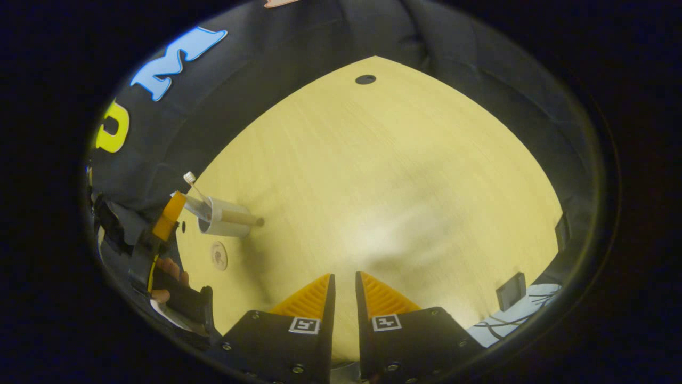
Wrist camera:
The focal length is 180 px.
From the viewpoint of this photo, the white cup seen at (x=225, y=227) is 29.0 cm away.
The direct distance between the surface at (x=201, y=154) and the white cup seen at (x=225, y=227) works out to 49.3 cm.
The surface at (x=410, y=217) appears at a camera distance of 24.5 cm.
